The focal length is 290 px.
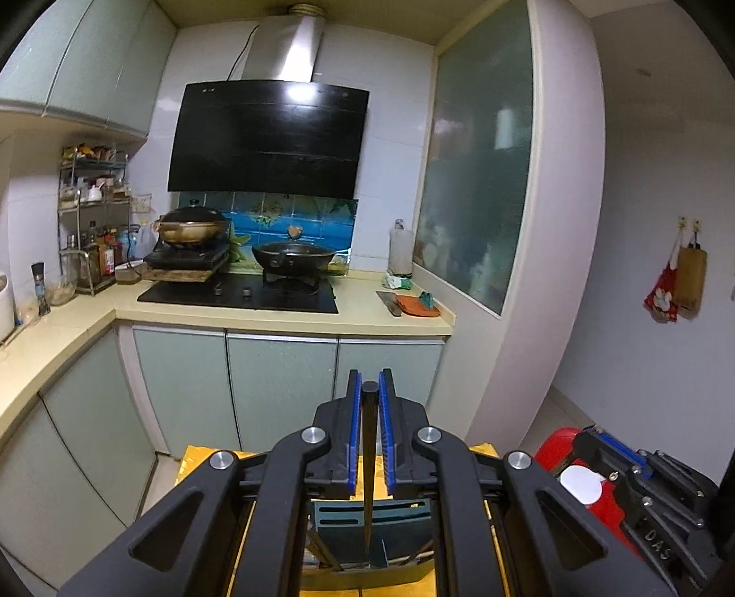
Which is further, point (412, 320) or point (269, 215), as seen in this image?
point (269, 215)

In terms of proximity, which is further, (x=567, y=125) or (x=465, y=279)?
(x=465, y=279)

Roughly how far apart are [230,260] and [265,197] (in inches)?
13.62

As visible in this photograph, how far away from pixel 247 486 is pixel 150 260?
1.09 m

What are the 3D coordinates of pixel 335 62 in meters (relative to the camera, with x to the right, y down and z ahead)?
(-0.155, -1.168, 1.081)

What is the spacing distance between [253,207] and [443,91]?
1.07 meters

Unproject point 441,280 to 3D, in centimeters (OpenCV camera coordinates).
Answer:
(29.1, -7.1, 111.8)

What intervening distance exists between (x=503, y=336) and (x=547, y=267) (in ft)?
0.76

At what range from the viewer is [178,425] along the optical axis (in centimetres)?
90.9

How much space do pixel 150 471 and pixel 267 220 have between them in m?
1.31

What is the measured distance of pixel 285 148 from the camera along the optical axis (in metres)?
1.07

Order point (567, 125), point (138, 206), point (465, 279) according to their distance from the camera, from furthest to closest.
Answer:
point (138, 206) > point (465, 279) > point (567, 125)

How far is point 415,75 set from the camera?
3.864 feet

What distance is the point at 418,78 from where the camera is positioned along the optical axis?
1.18 m

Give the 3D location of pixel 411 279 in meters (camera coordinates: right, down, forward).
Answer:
(0.211, -0.091, 1.392)

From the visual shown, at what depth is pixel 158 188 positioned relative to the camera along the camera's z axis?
1084 millimetres

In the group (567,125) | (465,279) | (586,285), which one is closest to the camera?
(567,125)

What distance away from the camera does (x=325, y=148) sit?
1.11 metres

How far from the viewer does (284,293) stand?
3.484ft

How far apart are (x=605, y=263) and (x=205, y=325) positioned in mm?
2311

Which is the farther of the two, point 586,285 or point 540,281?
point 586,285

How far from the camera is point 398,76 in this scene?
116.5cm

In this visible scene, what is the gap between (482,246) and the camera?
0.86 metres
